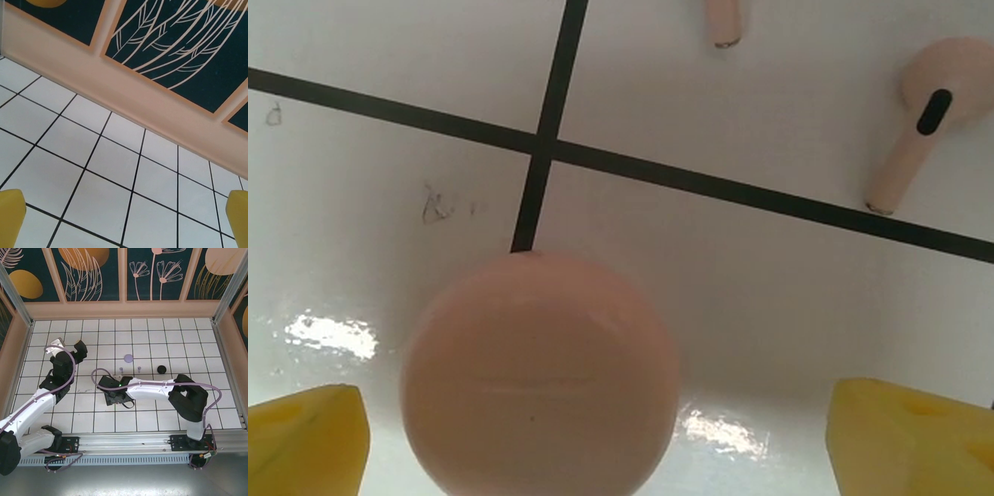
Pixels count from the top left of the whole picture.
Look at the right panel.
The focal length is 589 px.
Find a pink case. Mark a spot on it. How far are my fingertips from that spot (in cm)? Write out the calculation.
Where the fingertips would meet: pixel (596, 412), depth ≈ 9.3 cm
Pink case: pixel (540, 405), depth ≈ 9.8 cm
Forward = object depth - fingertip depth = 9.8 - 9.3 = 0.5 cm
Right of the fingertips ≈ -0.9 cm
Down from the fingertips ≈ 0.1 cm
Distance = sqrt(forward^2 + right^2 + down^2) = sqrt(0.5^2 + (-0.9)^2 + 0.1^2) = 1.0 cm
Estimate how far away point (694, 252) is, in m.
0.11
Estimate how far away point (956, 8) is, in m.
0.11
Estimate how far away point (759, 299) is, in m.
0.11
